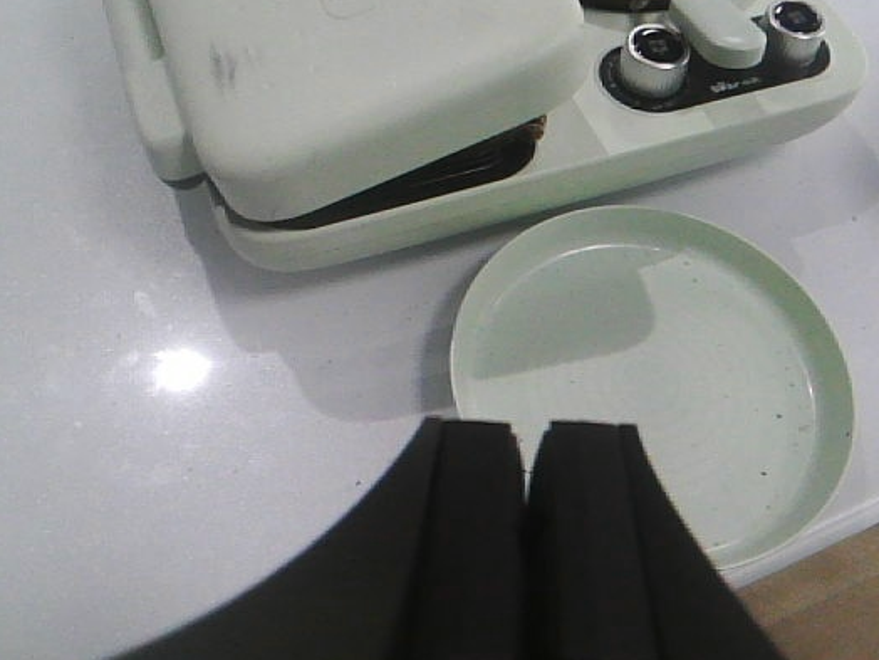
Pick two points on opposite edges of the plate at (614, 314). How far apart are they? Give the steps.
Actual size ≈ 18.5 cm
Opposite edges: (483, 268), (844, 466)
Apparent size = √((844 − 483)² + (466 − 268)²) = 412 px
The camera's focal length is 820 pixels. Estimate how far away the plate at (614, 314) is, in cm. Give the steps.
Depth = focal length × actual size / apparent size = 820 × 18.5 / 412 = 36.8 cm
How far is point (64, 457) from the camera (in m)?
0.343
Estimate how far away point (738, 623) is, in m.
0.075
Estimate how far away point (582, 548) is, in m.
0.085
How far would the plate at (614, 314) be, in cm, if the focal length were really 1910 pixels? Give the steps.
Depth = focal length × actual size / apparent size = 1910 × 18.5 / 412 = 85.8 cm
